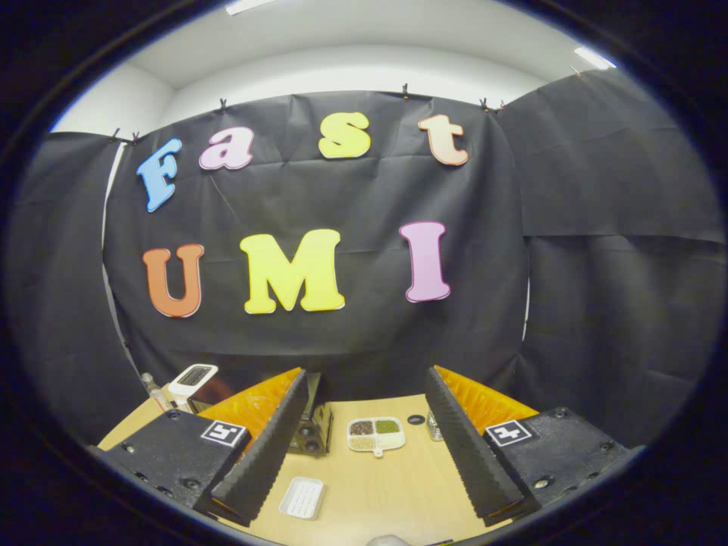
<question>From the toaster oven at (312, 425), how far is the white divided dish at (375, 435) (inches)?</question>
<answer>9</answer>
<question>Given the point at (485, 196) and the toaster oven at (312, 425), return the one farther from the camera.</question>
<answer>point at (485, 196)</answer>
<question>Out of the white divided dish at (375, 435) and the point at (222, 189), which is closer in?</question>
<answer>white divided dish at (375, 435)</answer>
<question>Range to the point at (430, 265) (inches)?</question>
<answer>30</answer>
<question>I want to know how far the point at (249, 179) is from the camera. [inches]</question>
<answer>30</answer>
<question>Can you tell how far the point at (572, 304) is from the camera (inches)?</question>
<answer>24</answer>
